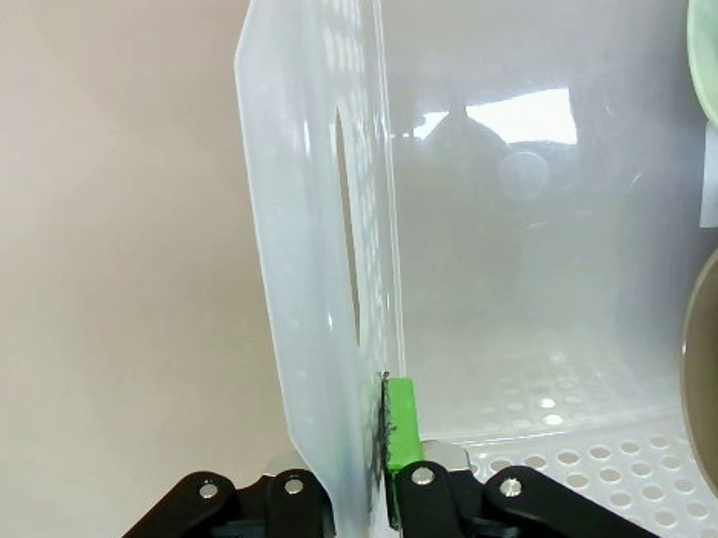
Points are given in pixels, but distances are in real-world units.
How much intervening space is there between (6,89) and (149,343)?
0.13 meters

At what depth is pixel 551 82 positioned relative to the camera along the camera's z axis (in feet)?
0.62

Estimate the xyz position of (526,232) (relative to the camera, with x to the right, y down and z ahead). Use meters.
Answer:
(0.065, -0.014, 0.211)

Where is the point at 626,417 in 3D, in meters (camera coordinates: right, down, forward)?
(0.120, 0.067, 0.225)

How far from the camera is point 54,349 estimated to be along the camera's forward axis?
0.25 m

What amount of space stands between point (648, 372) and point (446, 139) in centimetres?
13.7

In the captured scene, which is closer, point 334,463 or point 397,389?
point 334,463

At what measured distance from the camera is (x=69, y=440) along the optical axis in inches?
10.89

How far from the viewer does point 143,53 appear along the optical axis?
190mm

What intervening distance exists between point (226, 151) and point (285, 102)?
12.6cm

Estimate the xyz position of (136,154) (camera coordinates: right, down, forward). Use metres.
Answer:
(-0.089, -0.045, 0.206)

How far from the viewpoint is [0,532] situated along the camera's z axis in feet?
1.13

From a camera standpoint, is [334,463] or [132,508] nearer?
[334,463]

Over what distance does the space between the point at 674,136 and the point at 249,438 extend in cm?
22.6

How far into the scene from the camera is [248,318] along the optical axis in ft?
0.74

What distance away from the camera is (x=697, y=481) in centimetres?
19.0

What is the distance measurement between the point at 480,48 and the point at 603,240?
0.297 ft

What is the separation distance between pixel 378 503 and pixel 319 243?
69 millimetres

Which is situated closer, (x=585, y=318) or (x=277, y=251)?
(x=277, y=251)

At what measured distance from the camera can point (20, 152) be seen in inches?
8.50

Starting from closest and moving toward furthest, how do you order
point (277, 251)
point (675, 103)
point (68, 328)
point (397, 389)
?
point (277, 251)
point (397, 389)
point (675, 103)
point (68, 328)

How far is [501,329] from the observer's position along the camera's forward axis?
0.739ft

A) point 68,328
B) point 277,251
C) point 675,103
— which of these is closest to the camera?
point 277,251
